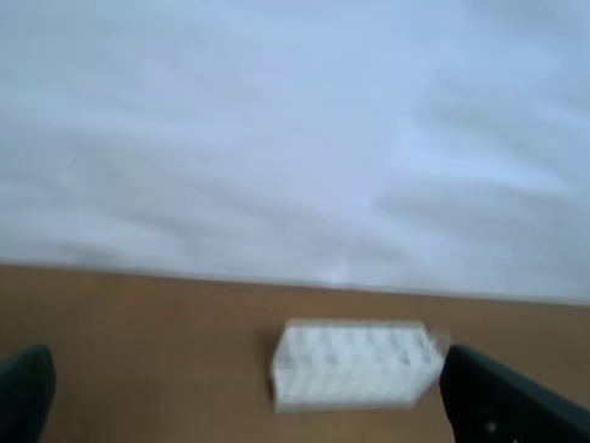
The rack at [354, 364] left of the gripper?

no

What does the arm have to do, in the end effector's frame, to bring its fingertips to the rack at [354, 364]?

right 0.103 metres, down 0.255 metres, forward 0.252 metres

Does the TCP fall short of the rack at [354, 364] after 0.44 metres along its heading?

no

